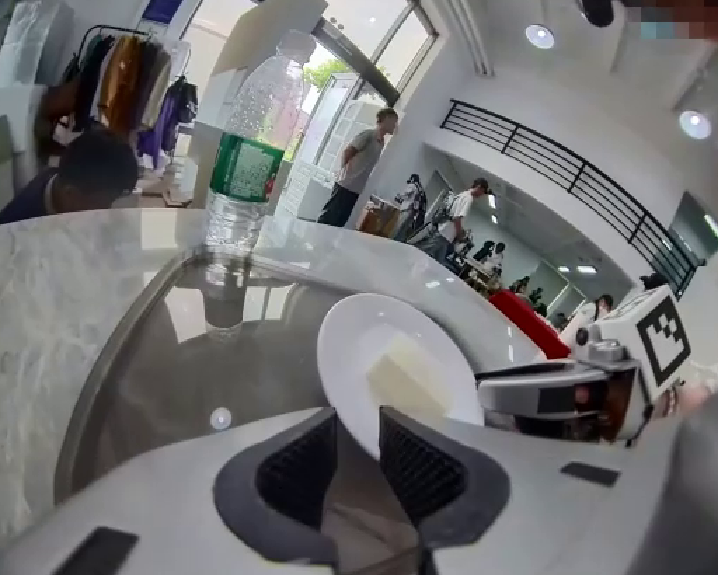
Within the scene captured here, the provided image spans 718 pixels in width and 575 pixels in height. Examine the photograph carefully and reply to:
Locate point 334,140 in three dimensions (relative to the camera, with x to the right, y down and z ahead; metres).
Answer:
(-0.367, -2.233, 2.861)

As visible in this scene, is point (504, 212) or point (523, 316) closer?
point (523, 316)

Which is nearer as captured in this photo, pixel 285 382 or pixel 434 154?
pixel 285 382

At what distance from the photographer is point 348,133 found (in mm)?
2705

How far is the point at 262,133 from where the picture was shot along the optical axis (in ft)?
0.506

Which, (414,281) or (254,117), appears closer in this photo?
(254,117)

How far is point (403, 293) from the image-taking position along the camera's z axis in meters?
0.355

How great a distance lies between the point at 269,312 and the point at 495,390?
202 mm

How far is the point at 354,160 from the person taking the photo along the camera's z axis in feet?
5.762

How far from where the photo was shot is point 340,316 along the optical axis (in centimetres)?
14.7

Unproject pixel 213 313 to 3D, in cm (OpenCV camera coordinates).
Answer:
(-11.1, 1.9, 14.2)

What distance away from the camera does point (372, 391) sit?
12.9 cm

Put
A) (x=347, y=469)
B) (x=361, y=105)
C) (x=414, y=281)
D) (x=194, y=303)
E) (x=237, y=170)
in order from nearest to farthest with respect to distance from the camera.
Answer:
(x=347, y=469) < (x=194, y=303) < (x=237, y=170) < (x=414, y=281) < (x=361, y=105)

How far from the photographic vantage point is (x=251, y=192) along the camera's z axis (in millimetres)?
178

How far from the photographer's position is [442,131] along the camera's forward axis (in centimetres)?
389.7

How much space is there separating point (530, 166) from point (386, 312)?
5052 millimetres

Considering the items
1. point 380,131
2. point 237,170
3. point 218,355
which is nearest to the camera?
point 218,355

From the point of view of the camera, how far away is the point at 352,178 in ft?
6.029

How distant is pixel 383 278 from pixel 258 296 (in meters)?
0.230

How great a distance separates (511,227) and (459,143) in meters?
2.617

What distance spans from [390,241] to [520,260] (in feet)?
19.300

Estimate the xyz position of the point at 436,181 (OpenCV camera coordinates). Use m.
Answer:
(2.057, -2.835, 5.148)

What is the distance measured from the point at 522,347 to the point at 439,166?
5734 mm
